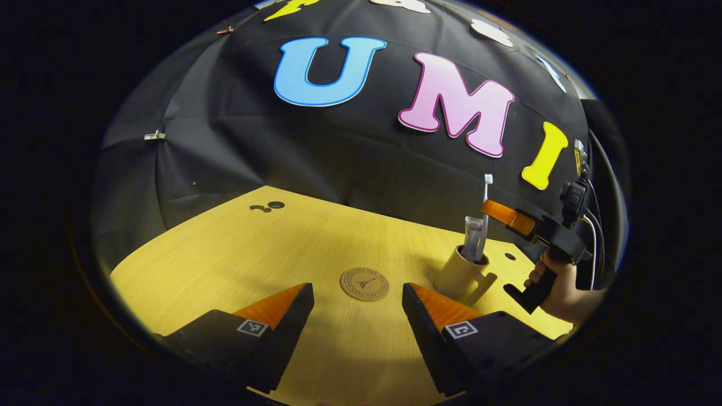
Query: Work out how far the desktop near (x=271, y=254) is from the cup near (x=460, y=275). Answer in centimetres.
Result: 34.0cm
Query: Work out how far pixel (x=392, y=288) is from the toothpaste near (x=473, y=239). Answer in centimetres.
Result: 17.4cm
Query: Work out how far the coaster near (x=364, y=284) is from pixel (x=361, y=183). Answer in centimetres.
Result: 35.4cm
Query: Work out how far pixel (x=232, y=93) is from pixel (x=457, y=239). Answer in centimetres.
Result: 97.2cm
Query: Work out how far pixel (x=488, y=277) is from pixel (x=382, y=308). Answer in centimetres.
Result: 17.6cm
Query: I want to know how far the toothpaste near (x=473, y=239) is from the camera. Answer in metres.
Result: 0.268m
